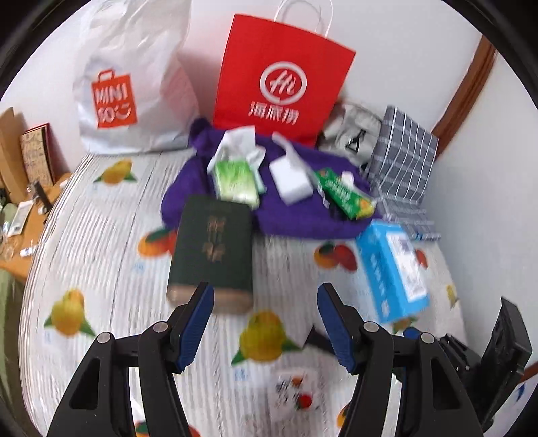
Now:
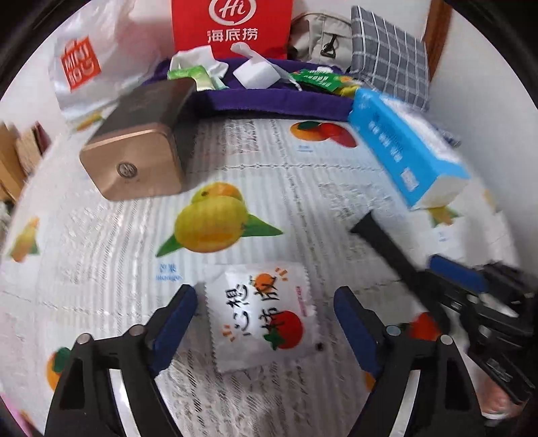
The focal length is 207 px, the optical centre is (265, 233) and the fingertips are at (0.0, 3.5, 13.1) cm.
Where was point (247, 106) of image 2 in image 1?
[286, 232]
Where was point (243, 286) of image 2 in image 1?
[285, 383]
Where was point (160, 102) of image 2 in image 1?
[235, 257]
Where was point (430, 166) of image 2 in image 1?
[400, 307]
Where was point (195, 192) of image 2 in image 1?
[250, 317]
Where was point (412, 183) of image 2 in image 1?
[386, 310]
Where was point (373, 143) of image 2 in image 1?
[369, 270]
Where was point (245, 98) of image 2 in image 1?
[286, 224]
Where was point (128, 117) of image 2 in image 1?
[208, 266]
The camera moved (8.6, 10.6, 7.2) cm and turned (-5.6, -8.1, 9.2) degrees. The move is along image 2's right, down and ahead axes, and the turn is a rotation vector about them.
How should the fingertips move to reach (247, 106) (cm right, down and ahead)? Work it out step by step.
Same point in image 1: (286, 232)
Lens distortion: too large to triangulate
Estimated depth: about 19.9 cm
Right of the camera: about -2.0 cm
Down from the camera: about -14.2 cm
Offset = (right, down, depth) - fingertips = (-2.0, -14.2, 19.9) - (0.0, 3.5, 13.1) = (-2.0, -17.7, 6.8) cm
Would closing now pinch that exact spot? no
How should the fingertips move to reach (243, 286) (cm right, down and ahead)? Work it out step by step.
Same point in image 1: (285, 383)
Lens distortion: too large to triangulate
Estimated depth: about 12.2 cm
Right of the camera = (x - centre x) * depth / focal length = (243 - 265) * 12.2 / 207 = -1.3 cm
Down from the camera = (y - centre y) * depth / focal length = (286 - 233) * 12.2 / 207 = 3.1 cm
Offset = (right, down, depth) - fingertips = (-1.3, 3.1, 12.2) - (0.0, 3.5, 13.1) = (-1.3, -0.4, -0.9) cm
Would closing now pinch that exact spot? yes
